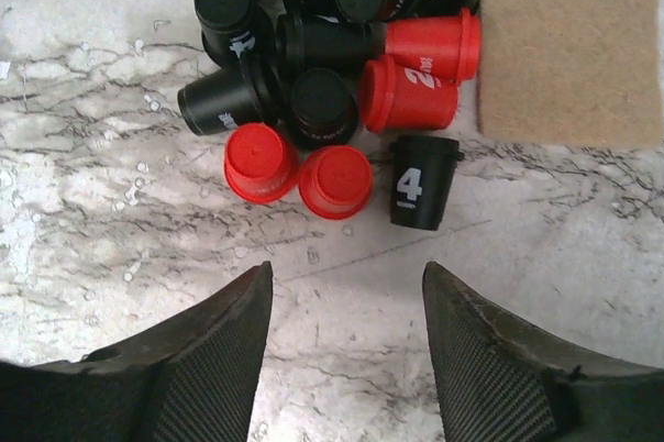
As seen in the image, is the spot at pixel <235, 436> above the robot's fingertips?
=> no
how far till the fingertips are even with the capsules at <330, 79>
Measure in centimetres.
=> 8.5 centimetres
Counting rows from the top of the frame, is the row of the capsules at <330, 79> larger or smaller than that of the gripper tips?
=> smaller
